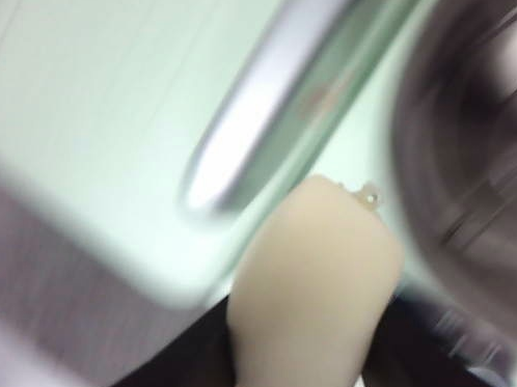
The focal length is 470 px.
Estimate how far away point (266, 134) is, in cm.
18.2
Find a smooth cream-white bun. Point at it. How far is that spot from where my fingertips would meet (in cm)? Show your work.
Where the fingertips would meet: at (300, 306), depth ≈ 12.3 cm
Smooth cream-white bun: at (317, 277), depth ≈ 10.3 cm
Forward = object depth − fingertip depth = 10.3 − 12.3 = -2.0 cm
Right of the fingertips ≈ 0.3 cm
Down from the fingertips ≈ -1.1 cm
Total distance = √(forward² + right² + down²) = √((-2.0)² + 0.3² + (-1.1)²) = 2.3 cm
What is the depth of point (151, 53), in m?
0.213
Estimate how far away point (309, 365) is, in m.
0.103
